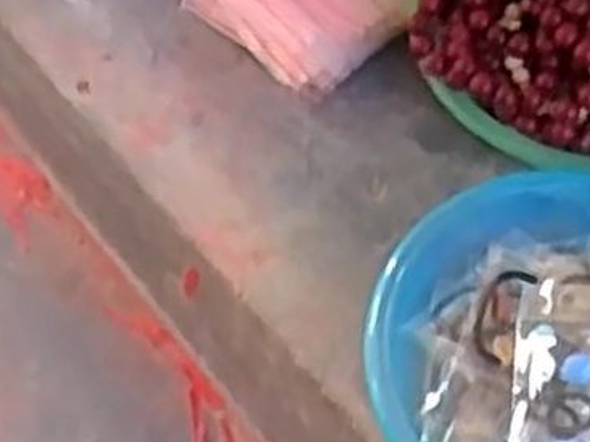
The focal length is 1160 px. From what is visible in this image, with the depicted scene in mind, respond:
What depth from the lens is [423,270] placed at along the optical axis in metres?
0.648

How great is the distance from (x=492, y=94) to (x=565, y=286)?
122 millimetres

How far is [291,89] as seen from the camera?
0.774 m

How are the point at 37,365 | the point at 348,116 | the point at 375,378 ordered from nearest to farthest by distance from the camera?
1. the point at 375,378
2. the point at 348,116
3. the point at 37,365

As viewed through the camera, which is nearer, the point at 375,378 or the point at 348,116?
the point at 375,378

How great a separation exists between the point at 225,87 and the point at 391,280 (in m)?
0.224

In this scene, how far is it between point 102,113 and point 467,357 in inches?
12.10

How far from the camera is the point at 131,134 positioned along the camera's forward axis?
0.768 metres

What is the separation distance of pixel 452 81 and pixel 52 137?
0.328 m

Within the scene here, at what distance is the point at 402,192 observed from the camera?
2.445 feet

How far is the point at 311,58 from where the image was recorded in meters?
0.757

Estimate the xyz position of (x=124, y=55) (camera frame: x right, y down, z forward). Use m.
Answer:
(-0.117, -0.114, 0.804)

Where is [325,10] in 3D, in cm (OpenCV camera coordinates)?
(2.0, -13.5, 75.1)

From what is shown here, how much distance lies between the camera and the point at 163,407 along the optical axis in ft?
2.844

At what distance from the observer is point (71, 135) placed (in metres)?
0.823

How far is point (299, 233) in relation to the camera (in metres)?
0.728

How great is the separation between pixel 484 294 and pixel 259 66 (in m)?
0.247

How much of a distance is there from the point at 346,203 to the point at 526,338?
16.7 cm

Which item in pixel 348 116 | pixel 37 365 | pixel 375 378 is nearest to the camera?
pixel 375 378

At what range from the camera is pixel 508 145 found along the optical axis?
698 millimetres

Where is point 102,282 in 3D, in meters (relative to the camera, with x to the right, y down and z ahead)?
(-0.155, 0.049, 0.931)

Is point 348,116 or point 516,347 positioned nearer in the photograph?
point 516,347
